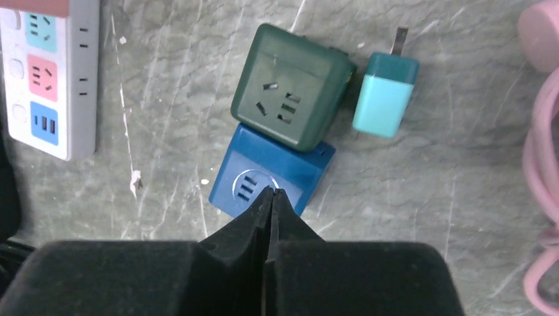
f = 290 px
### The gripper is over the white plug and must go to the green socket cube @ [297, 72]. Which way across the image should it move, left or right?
right

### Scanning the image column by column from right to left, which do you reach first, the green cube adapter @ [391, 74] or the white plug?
the green cube adapter

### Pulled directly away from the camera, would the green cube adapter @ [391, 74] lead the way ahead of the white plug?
no

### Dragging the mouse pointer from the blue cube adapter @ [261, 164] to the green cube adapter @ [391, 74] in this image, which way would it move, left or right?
right

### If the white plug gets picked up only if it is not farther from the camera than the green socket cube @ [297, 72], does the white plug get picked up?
no

